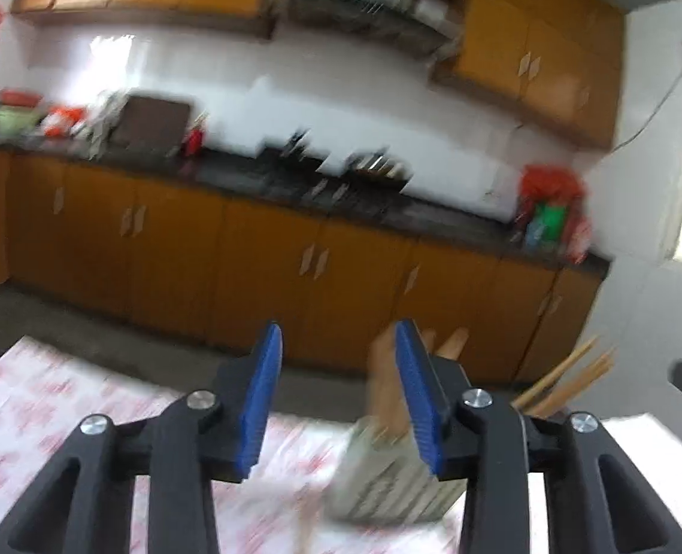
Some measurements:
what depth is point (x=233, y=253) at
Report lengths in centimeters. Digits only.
136.0

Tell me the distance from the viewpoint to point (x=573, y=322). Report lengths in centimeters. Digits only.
166.6

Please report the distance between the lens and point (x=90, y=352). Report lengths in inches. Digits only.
47.5

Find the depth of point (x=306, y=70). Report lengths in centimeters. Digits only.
164.5

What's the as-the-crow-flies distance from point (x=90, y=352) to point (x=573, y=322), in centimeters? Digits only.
227.5

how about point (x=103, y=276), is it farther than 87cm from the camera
yes

